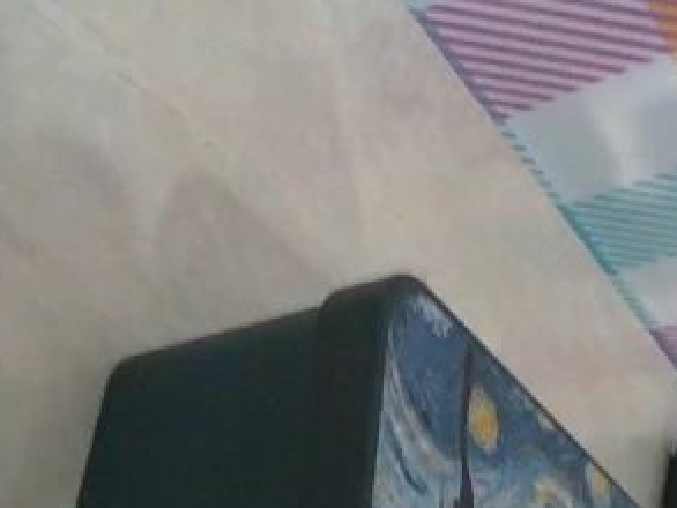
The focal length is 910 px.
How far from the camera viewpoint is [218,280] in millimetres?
246

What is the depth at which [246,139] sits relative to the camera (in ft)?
0.900

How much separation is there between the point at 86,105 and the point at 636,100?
13.52 inches

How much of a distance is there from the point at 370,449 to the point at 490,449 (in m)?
0.045

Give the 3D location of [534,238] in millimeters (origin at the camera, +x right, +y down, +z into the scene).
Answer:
(100, -7, 471)

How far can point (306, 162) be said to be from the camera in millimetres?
301

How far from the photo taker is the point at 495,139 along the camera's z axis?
0.453 m

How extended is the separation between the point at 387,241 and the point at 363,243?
0.017 m

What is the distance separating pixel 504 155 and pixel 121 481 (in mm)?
321

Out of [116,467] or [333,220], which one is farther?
[333,220]

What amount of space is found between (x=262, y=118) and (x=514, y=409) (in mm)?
129

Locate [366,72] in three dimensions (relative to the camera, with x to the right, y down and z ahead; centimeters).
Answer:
(1.0, -6.8, 35.5)

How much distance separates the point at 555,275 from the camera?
1.583 feet

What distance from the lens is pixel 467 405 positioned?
0.181 metres

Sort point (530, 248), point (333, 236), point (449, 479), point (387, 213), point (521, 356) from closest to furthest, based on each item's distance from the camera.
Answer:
point (449, 479) → point (333, 236) → point (387, 213) → point (521, 356) → point (530, 248)

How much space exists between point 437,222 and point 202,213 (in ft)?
0.490

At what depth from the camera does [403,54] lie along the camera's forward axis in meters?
0.386

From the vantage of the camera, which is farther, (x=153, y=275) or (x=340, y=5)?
(x=340, y=5)

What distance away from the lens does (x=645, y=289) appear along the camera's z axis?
0.637 m

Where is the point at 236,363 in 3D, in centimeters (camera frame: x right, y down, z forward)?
(-2.0, 2.2, 17.9)

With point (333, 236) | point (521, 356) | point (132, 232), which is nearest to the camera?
point (132, 232)

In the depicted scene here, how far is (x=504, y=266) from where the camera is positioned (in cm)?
42.7

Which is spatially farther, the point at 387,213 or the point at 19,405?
the point at 387,213
